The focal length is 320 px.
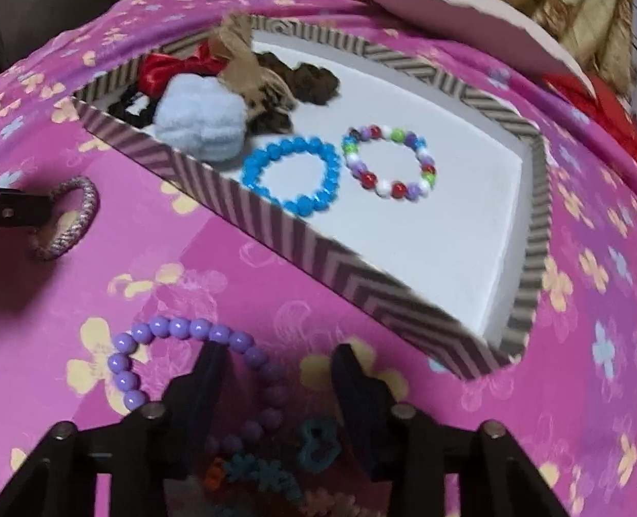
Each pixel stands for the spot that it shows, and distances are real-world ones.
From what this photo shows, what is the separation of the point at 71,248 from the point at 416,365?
19.2cm

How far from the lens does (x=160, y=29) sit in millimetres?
295

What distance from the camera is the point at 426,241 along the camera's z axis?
16.5cm

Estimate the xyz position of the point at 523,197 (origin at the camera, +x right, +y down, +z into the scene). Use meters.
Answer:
(0.153, -0.045, 0.192)

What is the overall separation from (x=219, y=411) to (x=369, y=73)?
0.998 feet

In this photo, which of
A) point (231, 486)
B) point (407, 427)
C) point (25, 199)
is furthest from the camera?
point (25, 199)

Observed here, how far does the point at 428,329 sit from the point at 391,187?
91 millimetres

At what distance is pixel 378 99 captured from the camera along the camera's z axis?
0.24m

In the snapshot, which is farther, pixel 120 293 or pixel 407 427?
pixel 120 293

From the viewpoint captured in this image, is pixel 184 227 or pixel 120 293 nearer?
pixel 120 293

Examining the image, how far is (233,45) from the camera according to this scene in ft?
0.62

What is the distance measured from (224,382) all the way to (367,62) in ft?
0.97

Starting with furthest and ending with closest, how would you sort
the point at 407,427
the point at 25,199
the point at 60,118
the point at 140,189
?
the point at 60,118 → the point at 140,189 → the point at 25,199 → the point at 407,427

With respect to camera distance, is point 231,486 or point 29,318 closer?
point 231,486

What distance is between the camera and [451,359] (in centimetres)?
12.1

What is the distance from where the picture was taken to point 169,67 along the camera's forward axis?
0.666ft

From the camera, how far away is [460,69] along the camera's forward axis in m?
0.34

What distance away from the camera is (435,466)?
0.184ft

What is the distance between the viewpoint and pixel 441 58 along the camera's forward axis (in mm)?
351

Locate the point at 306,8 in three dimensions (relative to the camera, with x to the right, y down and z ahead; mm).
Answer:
(-1, -404, 388)

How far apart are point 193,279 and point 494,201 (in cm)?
19.8

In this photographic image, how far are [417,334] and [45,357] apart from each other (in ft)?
0.57

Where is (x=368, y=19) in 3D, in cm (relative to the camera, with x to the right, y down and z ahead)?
(9.4, -37.7, 38.6)
